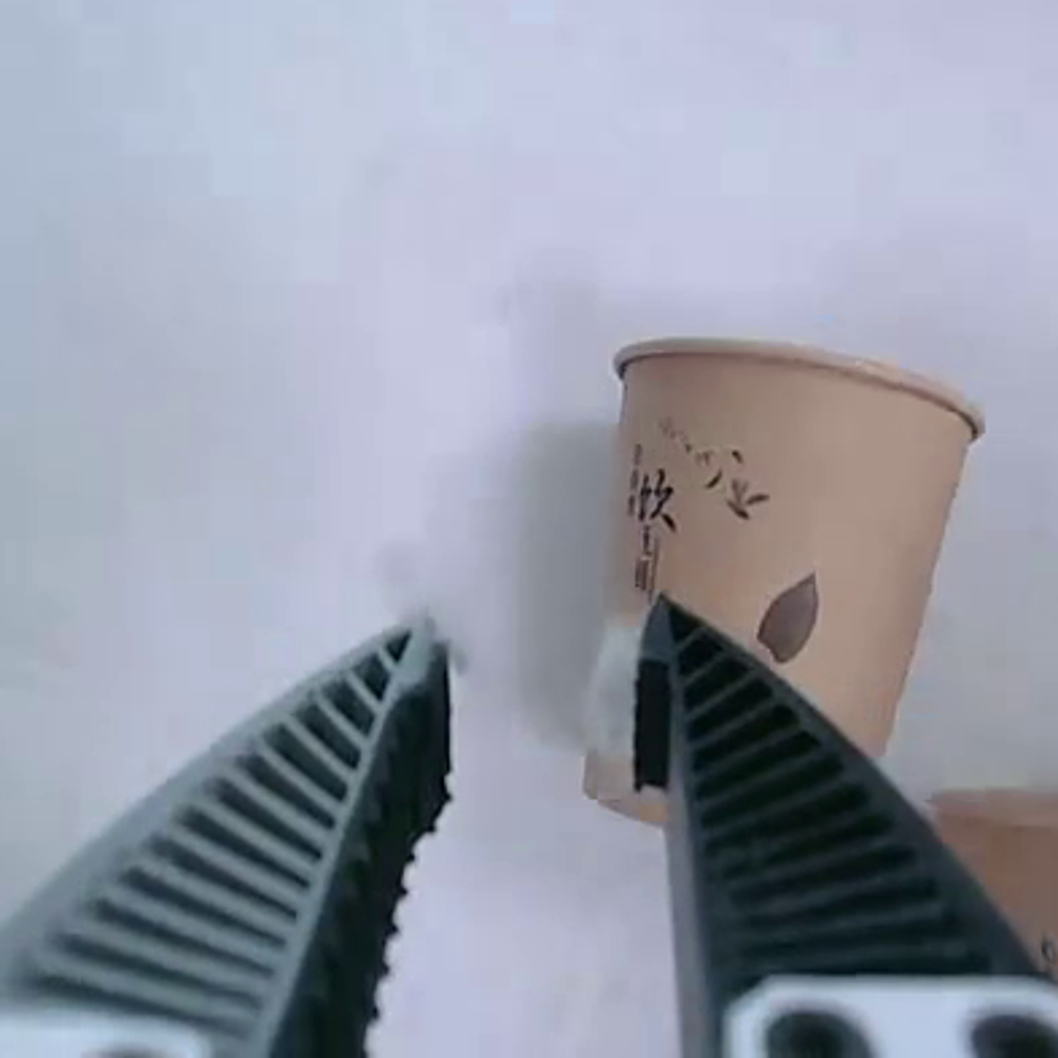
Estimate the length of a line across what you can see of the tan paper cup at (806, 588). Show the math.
Real span ~ 5.6 cm
Opposite edges: (611, 572), (925, 598)
Span in pixels = sqrt((925 - 611)**2 + (598 - 572)**2) = 315 px
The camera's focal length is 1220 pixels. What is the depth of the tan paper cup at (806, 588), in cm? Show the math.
Distance = focal length * real span / span in pixels = 1220 * 5.6 / 315 = 21.7 cm
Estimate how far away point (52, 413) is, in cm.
29.7
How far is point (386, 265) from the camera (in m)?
0.296
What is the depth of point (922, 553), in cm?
21.7
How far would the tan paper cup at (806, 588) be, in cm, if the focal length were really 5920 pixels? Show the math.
Distance = focal length * real span / span in pixels = 5920 * 5.6 / 315 = 105.2 cm
